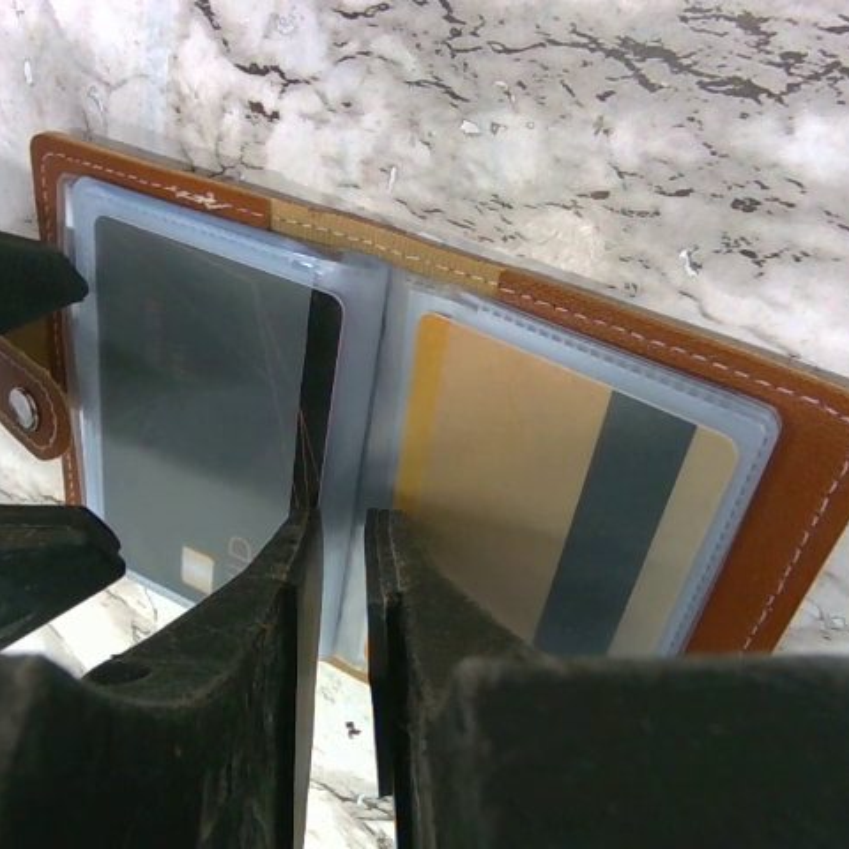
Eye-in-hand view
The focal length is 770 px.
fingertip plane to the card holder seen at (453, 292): 1.4 cm
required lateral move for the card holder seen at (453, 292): right
